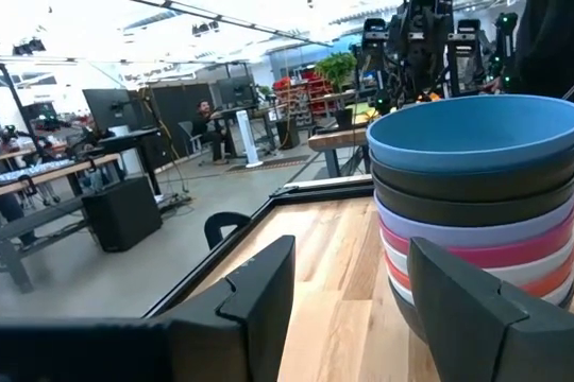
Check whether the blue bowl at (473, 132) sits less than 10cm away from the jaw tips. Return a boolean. false
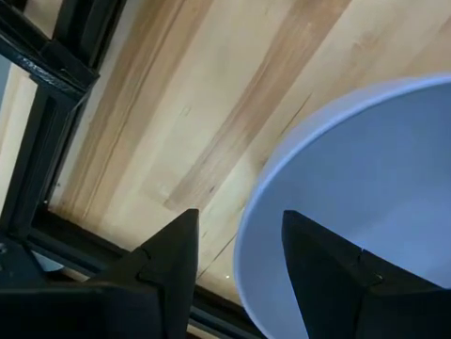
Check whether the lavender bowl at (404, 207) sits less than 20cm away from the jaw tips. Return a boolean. true
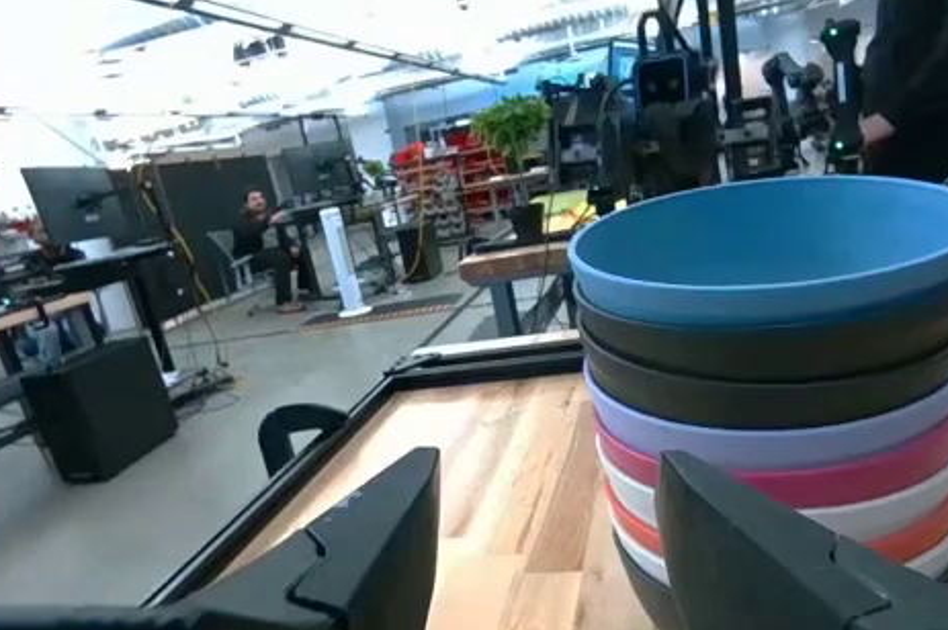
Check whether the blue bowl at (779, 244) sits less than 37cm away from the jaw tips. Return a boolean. true
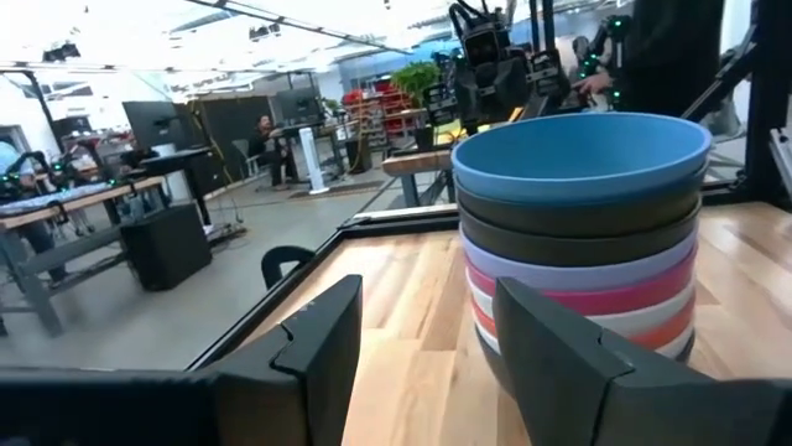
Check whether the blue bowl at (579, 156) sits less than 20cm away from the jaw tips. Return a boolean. false
